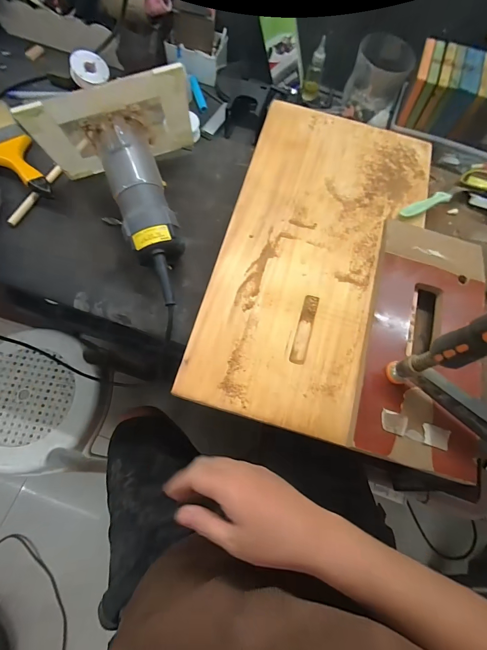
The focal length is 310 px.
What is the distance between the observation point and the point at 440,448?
0.37 m

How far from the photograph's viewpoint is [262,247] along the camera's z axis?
0.45 meters

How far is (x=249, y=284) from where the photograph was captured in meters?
0.43

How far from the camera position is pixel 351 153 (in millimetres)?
519

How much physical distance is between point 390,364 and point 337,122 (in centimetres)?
42.7

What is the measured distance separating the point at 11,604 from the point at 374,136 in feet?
4.91

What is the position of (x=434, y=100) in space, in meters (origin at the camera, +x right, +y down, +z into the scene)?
(0.300, -0.352, 0.489)

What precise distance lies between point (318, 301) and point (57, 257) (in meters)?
0.39

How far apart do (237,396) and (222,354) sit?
56 millimetres

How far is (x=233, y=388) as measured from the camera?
383 mm

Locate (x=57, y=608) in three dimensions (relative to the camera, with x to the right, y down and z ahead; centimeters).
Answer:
(-55.2, 84.1, 92.5)

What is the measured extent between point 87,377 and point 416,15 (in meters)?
0.90

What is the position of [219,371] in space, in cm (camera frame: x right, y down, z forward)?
(-2.9, 5.8, 38.8)

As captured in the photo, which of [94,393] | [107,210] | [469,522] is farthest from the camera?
[469,522]

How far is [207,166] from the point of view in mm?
542

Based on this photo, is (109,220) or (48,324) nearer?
(109,220)

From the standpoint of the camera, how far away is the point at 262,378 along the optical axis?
389mm

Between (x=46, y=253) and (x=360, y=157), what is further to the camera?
(x=360, y=157)

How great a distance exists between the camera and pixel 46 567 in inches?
38.36

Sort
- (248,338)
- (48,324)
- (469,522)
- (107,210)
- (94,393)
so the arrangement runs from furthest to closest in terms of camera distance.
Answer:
(469,522), (48,324), (94,393), (107,210), (248,338)

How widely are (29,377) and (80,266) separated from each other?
403 millimetres

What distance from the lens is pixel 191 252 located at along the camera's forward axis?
0.48m

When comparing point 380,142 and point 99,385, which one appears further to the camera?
point 99,385
